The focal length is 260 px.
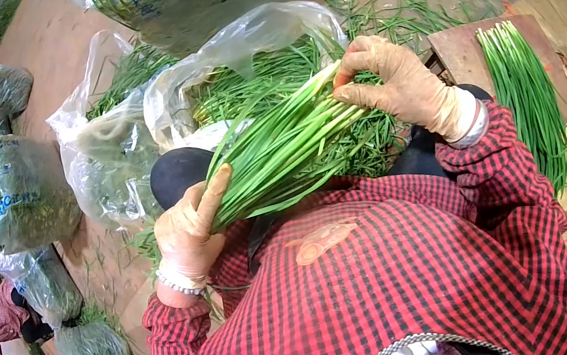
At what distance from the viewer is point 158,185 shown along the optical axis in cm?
41.3

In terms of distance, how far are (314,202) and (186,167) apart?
0.226m

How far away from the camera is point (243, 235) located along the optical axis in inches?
16.52

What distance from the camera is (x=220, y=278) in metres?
0.416

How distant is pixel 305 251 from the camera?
0.873 feet

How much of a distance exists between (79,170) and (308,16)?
2.463 ft

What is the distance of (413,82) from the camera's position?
0.208 m

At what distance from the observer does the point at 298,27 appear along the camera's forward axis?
0.700 metres

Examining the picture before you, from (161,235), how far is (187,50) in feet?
2.253

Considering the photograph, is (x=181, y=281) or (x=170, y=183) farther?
(x=170, y=183)

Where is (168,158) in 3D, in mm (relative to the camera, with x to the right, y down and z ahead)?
(-209, -37, 434)

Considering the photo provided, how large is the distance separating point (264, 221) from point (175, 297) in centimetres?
18.2

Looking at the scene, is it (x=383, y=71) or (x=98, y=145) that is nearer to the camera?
(x=383, y=71)

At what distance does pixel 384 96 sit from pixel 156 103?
1.940 feet

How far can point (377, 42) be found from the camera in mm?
232

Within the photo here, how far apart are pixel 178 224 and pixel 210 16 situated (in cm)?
66.8

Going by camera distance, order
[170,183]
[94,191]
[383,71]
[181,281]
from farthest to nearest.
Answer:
[94,191] → [170,183] → [181,281] → [383,71]

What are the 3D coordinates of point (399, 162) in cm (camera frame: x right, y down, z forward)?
(21.7, -3.1, 45.0)

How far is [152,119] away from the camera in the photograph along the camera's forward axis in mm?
615

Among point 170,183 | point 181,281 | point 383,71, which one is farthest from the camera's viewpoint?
point 170,183

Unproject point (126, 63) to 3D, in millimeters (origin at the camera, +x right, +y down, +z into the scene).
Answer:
(-655, -493, 859)

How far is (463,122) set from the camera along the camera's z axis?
19.5 cm

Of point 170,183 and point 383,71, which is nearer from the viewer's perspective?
point 383,71
